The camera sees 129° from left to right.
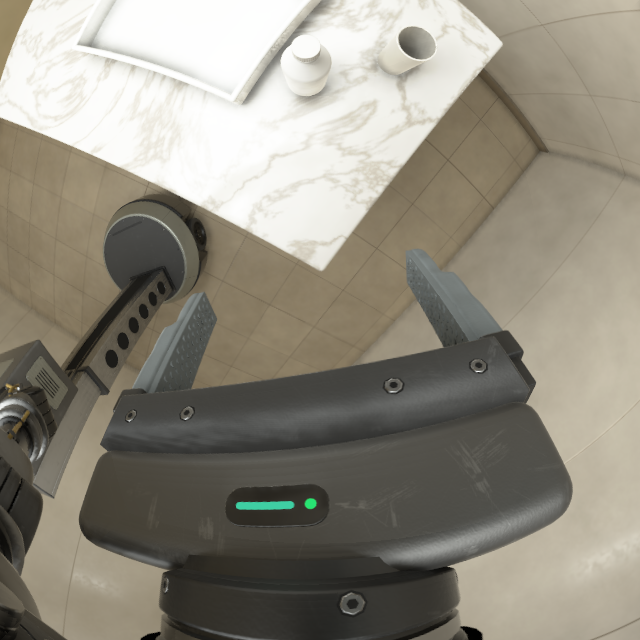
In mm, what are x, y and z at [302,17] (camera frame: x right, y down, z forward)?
(-28, -491, 273)

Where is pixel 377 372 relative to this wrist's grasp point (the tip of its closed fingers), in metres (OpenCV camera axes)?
(0.021, 0.031, -0.088)

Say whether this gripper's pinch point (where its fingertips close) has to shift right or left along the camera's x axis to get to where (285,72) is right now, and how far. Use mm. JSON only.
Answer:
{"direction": "left", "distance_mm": 36}

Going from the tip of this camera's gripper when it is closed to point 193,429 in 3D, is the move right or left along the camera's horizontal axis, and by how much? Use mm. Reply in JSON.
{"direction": "left", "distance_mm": 22}

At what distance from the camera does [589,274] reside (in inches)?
27.43

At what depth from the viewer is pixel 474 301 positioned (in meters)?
0.10

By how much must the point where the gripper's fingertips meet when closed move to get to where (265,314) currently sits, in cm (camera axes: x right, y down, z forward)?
(-31.1, -1.4, 149.5)

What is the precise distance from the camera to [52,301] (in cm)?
148.0

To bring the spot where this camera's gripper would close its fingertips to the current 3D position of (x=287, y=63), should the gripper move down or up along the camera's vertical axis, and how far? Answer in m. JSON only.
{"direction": "up", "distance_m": 0.296}

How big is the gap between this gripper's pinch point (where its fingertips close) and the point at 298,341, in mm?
1640

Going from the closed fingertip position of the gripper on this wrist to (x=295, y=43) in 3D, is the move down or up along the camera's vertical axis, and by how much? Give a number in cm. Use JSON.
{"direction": "up", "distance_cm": 27.5}

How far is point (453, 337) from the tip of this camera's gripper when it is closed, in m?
0.08

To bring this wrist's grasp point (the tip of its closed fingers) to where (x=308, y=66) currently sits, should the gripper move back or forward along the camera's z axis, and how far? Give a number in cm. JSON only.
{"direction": "forward", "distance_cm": 9.1}

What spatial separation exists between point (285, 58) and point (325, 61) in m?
0.05

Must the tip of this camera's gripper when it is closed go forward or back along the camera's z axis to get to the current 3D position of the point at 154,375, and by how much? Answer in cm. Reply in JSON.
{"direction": "back", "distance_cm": 5.4}

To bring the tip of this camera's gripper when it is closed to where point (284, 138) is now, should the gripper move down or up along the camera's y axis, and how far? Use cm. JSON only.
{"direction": "up", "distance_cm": 30.0}

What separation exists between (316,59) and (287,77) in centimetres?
5.9

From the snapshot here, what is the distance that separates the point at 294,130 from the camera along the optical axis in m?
0.42

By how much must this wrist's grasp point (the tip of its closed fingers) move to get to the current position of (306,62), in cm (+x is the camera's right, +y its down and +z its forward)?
(-0.7, -27.1, 7.6)

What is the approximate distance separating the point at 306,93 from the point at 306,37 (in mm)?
169
